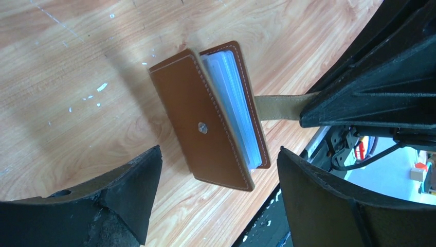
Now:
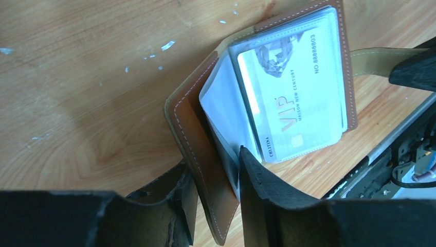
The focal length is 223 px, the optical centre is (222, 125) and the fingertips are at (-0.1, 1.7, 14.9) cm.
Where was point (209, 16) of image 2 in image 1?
[132, 61]
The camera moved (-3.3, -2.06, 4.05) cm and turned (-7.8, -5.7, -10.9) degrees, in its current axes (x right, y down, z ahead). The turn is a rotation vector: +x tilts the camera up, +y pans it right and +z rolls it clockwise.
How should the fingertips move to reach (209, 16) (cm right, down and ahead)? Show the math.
Match in image 1: (132, 61)
Lens distortion: small
Corrected for the turn = (132, 61) rotated by (7.8, 5.7, 10.9) degrees = (169, 15)
Shift in x = 169 - 209 = -40 px
Pixels from centre = 169 - 222 = -53 px
Depth = (focal length * move right - pixels from centre * move ahead) / shift = (223 * (-3.3) - (-53) * 4.05) / (-40) = (-735.9 - (-214.65)) / (-40) = -521.25 / (-40) = 13.0 cm
Right of the camera = (x - centre x) * depth / focal length = (209 - 222) * 13.0 / 223 = -0.8 cm
Down from the camera = (y - centre y) * depth / focal length = (16 - 125) * 13.0 / 223 = -6.4 cm
From the fingertips = (right, down, depth) - fingertips = (-0.8, -6.4, 13.0) - (-0.1, 1.7, 14.9) = (-0.7, -8.1, -1.9) cm
Is that point where the fingertips would close? no
